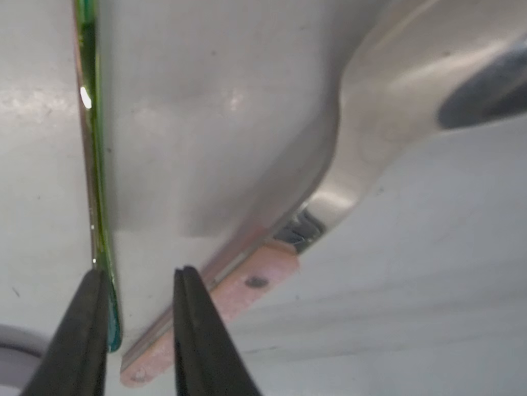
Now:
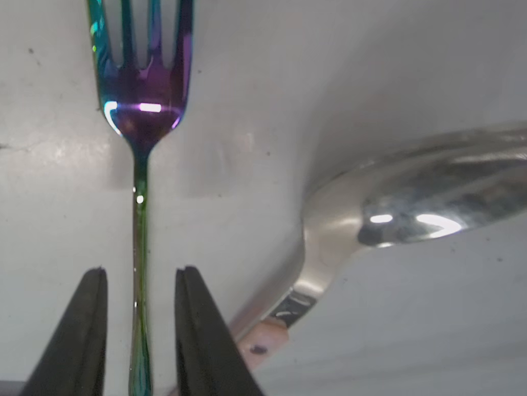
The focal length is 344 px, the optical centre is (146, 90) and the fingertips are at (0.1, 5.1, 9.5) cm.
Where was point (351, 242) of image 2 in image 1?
[419, 122]
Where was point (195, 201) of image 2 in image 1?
[176, 64]
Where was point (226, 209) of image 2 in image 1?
[225, 75]
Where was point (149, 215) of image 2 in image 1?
[105, 90]
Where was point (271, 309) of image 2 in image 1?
[279, 227]
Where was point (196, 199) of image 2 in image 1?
[177, 60]
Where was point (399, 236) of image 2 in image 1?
[507, 108]
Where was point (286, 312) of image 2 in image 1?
[297, 236]
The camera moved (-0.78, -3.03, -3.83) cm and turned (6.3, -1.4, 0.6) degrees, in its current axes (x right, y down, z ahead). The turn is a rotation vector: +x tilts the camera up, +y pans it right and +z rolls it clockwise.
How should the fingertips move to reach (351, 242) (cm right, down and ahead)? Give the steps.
Match in image 1: (419, 122)
Lens distortion: small, but non-square pixels can throw off triangulation
Estimated depth ≈ 10.6 cm
Right of the camera ≈ 6.4 cm
Down from the camera ≈ 4.4 cm
From the fingertips = (right, down, depth) - fingertips = (6.4, 4.4, 10.6) - (0.1, 5.1, 9.5) = (6.3, -0.7, 1.1) cm
Would closing now pinch that exact spot? no
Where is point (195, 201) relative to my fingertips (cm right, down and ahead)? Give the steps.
Match in image 1: (176, 64)
Lens distortion: small, but non-square pixels can throw off triangulation
Estimated depth ≈ 10.9 cm
Right of the camera ≈ 1.6 cm
Down from the camera ≈ 3.3 cm
From the fingertips = (right, down, depth) - fingertips = (1.6, 3.3, 10.9) - (0.1, 5.1, 9.5) = (1.5, -1.8, 1.4) cm
Would closing now pinch that exact spot? no
